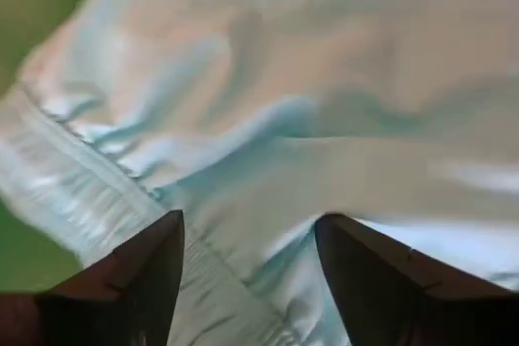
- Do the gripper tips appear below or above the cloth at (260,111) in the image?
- In the image, the gripper tips are below the cloth at (260,111).
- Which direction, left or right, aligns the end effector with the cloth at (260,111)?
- Right, judging by the image.
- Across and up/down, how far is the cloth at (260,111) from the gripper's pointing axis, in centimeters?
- Go 1.3 centimeters to the right and 2.4 centimeters up.
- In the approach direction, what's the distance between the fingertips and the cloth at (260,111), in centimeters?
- It's 9.2 centimeters.
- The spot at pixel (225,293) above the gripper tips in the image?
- No.
